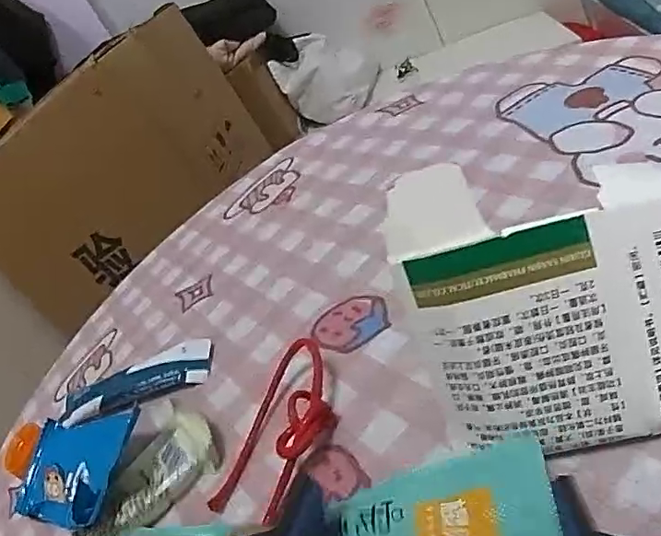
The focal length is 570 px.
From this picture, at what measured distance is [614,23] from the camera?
3.549 ft

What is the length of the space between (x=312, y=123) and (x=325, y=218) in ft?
3.556

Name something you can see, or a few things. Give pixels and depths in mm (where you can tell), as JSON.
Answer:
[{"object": "red cord", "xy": [299, 417]}, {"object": "blue pouch", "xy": [77, 472], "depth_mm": 198}, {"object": "blue-white strip", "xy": [137, 385], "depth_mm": 231}, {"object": "teal wrapper", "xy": [451, 532], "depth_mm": 106}, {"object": "white medicine box", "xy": [580, 325], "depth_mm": 111}]

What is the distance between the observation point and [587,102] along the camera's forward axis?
0.771ft

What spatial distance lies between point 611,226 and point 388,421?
8.6 cm

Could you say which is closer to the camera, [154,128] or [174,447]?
[174,447]

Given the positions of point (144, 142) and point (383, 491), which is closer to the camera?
point (383, 491)

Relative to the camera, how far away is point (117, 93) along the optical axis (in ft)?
2.402

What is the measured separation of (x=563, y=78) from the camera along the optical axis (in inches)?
10.32

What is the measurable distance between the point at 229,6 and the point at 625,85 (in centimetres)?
113.6

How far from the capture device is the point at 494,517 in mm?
103

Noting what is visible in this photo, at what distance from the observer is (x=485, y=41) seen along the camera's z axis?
1.248 metres

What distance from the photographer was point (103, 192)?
83.1 centimetres

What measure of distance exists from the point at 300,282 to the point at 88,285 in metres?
0.822

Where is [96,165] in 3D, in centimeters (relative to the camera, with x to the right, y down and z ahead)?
(-35.6, -16.1, 80.1)

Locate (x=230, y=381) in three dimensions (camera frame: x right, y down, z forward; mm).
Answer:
(-39, 43, 215)

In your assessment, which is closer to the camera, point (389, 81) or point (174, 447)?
point (174, 447)

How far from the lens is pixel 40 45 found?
3.639 feet
